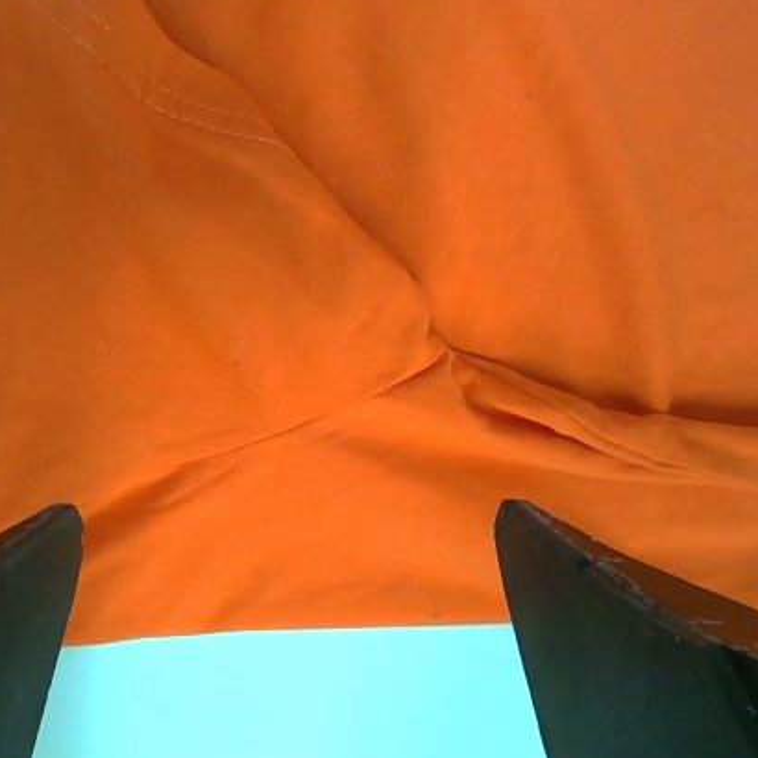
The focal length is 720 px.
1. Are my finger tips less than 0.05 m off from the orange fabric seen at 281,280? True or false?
false
